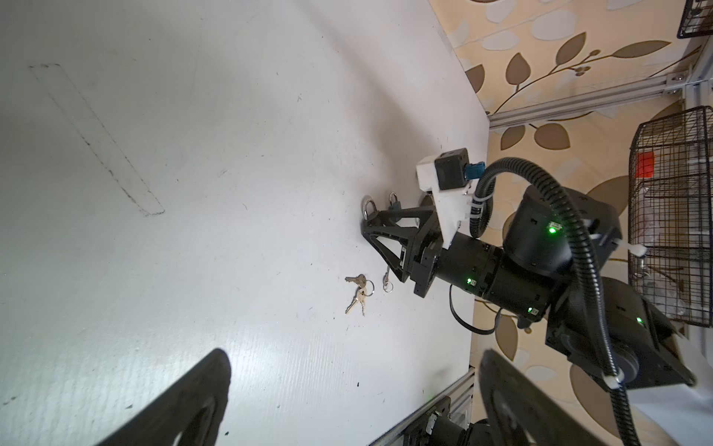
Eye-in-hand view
Operator: In this image, is the small key at 360,279 less than 0.3 m from the tips of the fingers? (Y/N)
Robot: Y
